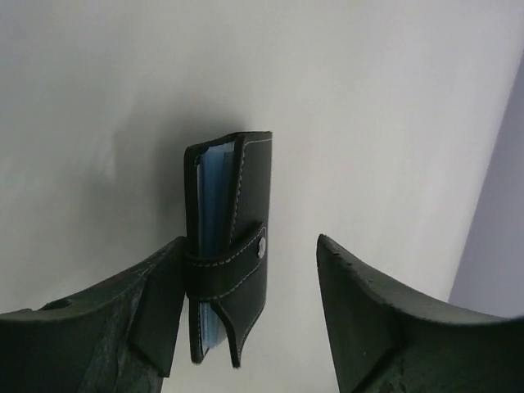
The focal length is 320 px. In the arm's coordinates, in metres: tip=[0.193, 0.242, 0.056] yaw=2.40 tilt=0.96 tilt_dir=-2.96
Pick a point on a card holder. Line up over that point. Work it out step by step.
Card holder: at (228, 168)
Spot straight below the gripper: (252, 242)
Offset right in the image ≈ -0.012 m
Offset up in the image ≈ 0.035 m
Image right, in the arm's axes = (cos(yaw), sin(yaw)) = (cos(2.40), sin(2.40)) = (-0.737, 0.675)
Image up, in the arm's axes = (-sin(yaw), cos(yaw)) = (-0.675, -0.737)
Move = offset right · image right + offset up · image up = -0.012 · (-0.737, 0.675) + 0.035 · (-0.675, -0.737) = (-0.015, -0.034) m
Goal = tip + move = (0.193, 0.242) + (-0.015, -0.034) = (0.178, 0.208) m
Length of the move = √((-0.015)² + (-0.034)²) = 0.037 m
Lined up to begin with (within 0.02 m)? 0.037 ≥ 0.02, so no
